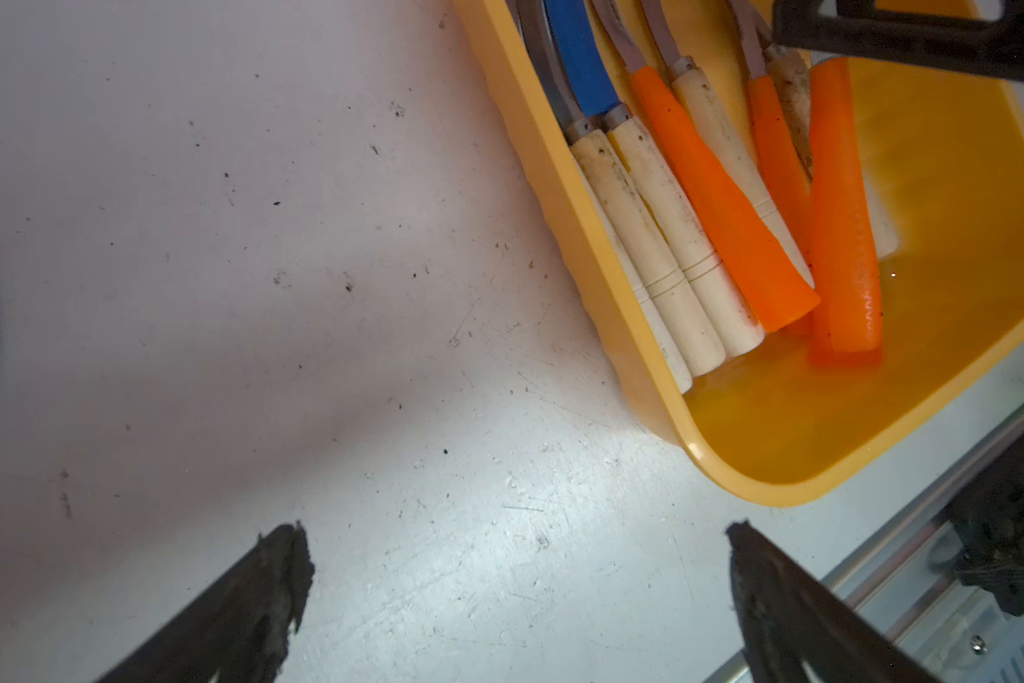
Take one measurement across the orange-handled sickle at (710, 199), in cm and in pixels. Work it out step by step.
Physical size ≈ 13.8 cm
Opposite edges: (634, 94), (797, 319)
Size in pixels = √((797 - 634)² + (319 - 94)²) = 278 px
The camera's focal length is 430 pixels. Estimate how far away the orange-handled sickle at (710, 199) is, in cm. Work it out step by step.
Depth = focal length · physical size / size in pixels = 430 · 13.8 / 278 = 21.3 cm
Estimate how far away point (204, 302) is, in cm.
18.7
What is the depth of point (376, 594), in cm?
18.9
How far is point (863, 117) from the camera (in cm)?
26.5
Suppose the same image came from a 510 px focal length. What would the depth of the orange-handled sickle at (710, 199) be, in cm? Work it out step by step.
Depth = focal length · physical size / size in pixels = 510 · 13.8 / 278 = 25.3 cm
